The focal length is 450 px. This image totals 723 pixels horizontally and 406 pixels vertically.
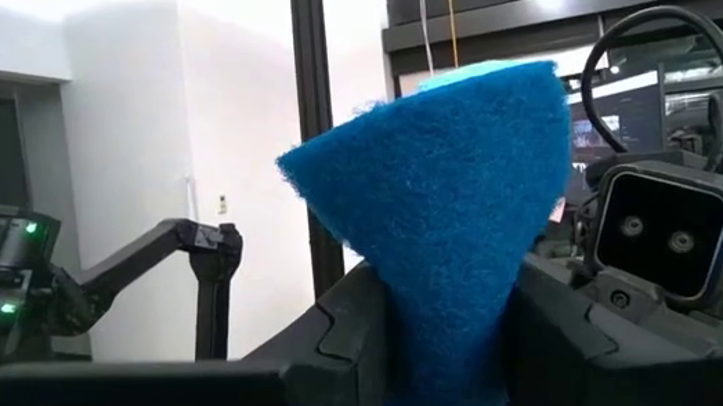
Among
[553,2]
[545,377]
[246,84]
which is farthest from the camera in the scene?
[553,2]

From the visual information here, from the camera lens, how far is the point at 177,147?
295.1 centimetres

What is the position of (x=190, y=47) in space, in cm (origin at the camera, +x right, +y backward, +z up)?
(-108.7, -292.1, 99.6)

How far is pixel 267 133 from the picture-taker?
3.317 meters

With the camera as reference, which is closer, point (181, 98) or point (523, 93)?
point (523, 93)

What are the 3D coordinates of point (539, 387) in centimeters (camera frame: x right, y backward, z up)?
(2.9, -7.2, -3.0)

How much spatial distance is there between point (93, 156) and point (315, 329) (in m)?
3.708

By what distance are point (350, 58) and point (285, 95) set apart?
112.1cm

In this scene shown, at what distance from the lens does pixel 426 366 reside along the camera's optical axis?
9.1 centimetres

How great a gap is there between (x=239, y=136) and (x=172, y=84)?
521 mm

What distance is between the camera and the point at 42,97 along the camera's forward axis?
131.82 inches

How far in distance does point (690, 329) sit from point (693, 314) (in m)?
0.036

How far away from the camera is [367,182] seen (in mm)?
78

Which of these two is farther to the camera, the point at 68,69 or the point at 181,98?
the point at 68,69

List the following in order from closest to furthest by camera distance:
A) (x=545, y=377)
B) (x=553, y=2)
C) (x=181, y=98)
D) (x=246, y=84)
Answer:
(x=545, y=377), (x=181, y=98), (x=246, y=84), (x=553, y=2)

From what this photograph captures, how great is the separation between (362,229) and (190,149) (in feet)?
9.977

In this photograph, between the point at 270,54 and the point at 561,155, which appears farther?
the point at 270,54

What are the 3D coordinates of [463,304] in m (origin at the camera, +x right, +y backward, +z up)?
(0.020, -0.085, -0.019)

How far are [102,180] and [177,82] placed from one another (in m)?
0.935

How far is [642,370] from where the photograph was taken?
4.6 centimetres

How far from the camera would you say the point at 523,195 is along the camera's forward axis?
0.257ft

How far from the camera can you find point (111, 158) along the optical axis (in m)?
3.197

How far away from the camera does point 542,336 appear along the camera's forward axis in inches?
2.76
